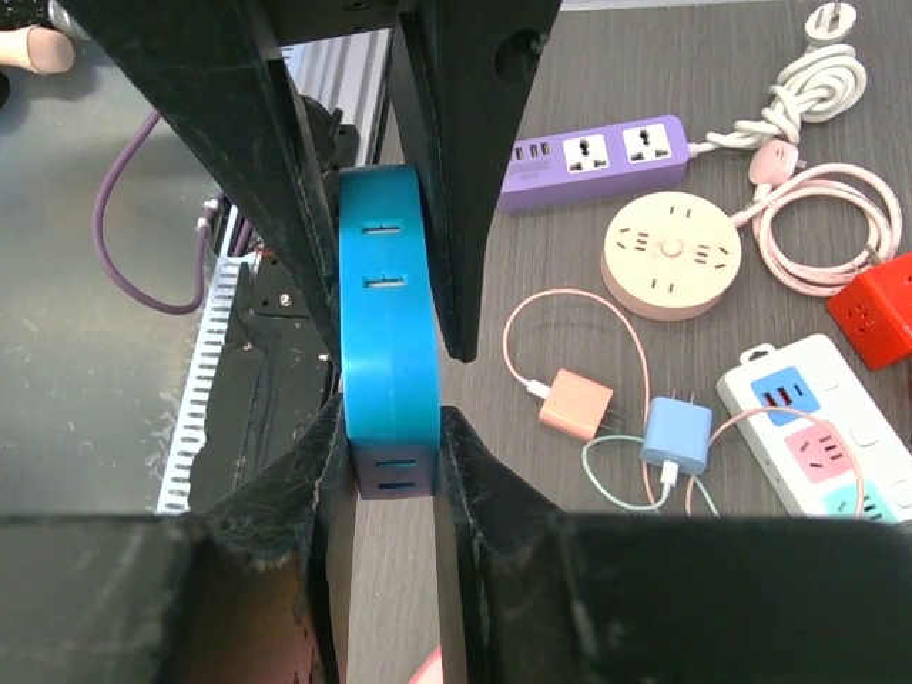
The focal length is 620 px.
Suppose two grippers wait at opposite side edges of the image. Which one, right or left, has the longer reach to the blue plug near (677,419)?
Left.
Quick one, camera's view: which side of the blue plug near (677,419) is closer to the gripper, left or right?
Left.
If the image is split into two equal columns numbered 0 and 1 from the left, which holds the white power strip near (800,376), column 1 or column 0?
Column 1.
